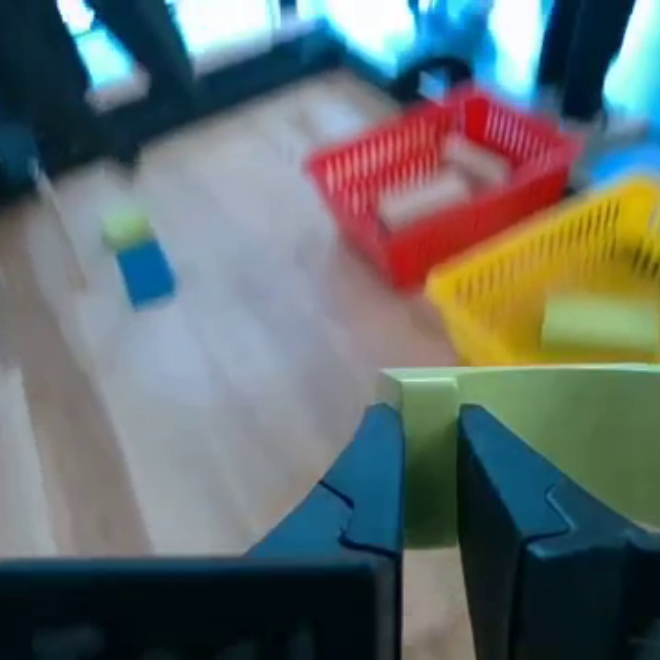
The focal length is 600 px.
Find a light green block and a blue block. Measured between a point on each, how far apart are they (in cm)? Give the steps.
Light green block: at (620, 420), depth ≈ 10.8 cm
Blue block: at (147, 274), depth ≈ 41.1 cm
Gap across the image ≈ 20.4 cm
Depth gap = 41.1 − 10.8 = 30.3 cm
Total distance = √(gap across the image² + depth gap²) = √(20.4² + 30.3²) = 36.5 cm
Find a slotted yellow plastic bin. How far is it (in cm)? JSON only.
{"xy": [633, 241], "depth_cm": 35.6}
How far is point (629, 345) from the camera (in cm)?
31.4
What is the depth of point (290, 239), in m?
0.439
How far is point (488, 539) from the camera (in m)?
0.066
